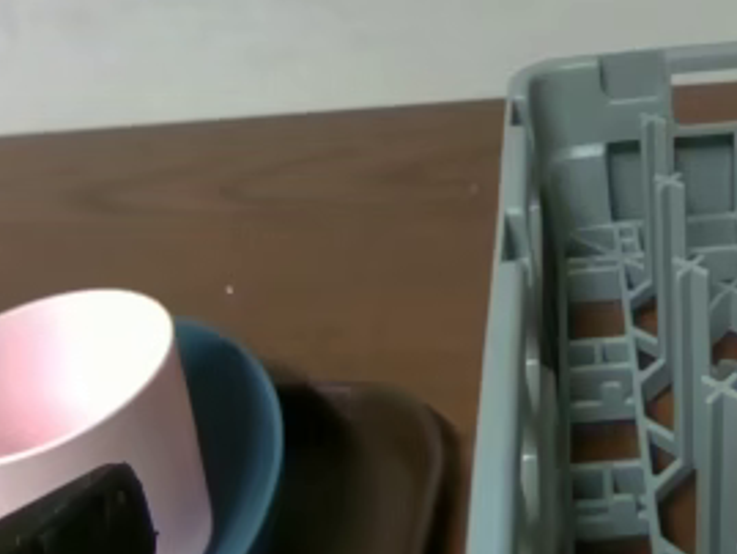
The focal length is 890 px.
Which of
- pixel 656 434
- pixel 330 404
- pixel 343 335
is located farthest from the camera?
pixel 343 335

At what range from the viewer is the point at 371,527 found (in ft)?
1.035

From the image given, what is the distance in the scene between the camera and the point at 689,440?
0.950 feet

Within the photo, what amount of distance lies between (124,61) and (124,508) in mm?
592

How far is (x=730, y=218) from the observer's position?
0.395 meters

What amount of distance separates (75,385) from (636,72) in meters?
0.253

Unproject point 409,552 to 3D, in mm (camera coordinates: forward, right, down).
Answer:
(302, 15, 90)

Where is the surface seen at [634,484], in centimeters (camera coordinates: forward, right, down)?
(28.9, 8.8, 6.9)

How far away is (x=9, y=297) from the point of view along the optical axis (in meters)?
0.510

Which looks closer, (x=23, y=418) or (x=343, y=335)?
(x=23, y=418)

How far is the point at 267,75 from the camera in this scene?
63.0cm

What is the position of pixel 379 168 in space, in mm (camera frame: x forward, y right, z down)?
(549, 9, -66)

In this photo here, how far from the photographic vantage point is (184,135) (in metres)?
0.649

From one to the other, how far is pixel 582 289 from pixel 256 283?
168 millimetres

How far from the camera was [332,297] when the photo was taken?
44.6cm

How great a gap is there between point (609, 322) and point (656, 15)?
267 mm

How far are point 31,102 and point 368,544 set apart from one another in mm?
489

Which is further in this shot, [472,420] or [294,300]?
[294,300]

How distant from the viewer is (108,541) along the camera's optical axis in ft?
0.319

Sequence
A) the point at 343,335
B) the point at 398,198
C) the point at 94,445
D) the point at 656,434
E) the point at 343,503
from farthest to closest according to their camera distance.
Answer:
the point at 398,198
the point at 343,335
the point at 343,503
the point at 656,434
the point at 94,445

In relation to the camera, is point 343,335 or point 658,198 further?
point 343,335

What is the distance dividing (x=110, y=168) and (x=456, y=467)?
37.7 centimetres

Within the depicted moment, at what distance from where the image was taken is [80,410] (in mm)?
322
